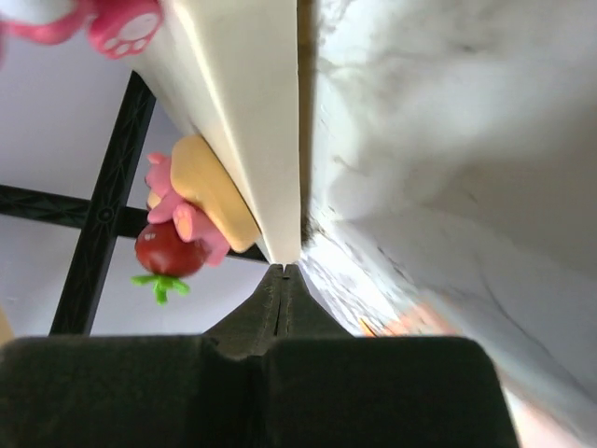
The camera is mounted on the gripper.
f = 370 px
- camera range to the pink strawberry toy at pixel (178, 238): 6.1in.
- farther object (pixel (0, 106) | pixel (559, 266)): Pixel (0, 106).
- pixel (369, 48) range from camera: 2.8in.
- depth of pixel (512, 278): 3.0in.
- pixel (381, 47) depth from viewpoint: 2.6in.
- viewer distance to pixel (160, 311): 15.2in.
